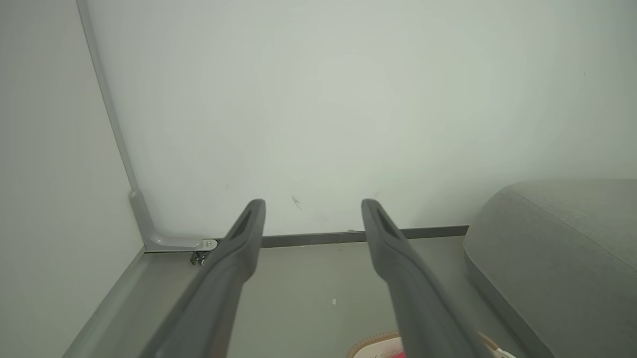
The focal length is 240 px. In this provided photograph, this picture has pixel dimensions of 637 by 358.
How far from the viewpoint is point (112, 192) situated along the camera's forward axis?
1.836ft

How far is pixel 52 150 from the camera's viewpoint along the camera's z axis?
408mm

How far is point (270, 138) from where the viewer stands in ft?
2.150

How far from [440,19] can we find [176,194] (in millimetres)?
827

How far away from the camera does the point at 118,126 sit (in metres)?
0.577

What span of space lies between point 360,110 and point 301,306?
54.3 centimetres

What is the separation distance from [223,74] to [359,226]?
617 millimetres

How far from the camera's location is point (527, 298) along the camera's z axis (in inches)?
19.31

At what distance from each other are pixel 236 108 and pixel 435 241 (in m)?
0.806

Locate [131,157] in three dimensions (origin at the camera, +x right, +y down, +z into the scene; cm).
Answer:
(-48.9, -3.5, 62.0)

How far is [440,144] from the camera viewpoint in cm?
73.3

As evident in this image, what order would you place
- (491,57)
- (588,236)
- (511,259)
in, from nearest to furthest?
(588,236), (511,259), (491,57)

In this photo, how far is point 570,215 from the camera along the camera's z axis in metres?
0.456

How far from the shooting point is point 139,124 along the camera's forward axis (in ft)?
1.934

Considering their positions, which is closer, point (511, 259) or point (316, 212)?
point (511, 259)

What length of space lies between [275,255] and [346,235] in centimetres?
24.9

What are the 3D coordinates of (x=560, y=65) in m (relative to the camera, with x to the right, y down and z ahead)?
(0.691, -0.303, 0.656)

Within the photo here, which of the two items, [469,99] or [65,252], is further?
[469,99]

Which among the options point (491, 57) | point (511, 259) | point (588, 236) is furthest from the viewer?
point (491, 57)

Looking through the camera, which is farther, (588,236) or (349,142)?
(349,142)

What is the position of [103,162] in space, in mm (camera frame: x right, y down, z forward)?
(-489, -20, 532)

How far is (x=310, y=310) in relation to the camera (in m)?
0.620

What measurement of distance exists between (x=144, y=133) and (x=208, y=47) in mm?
272
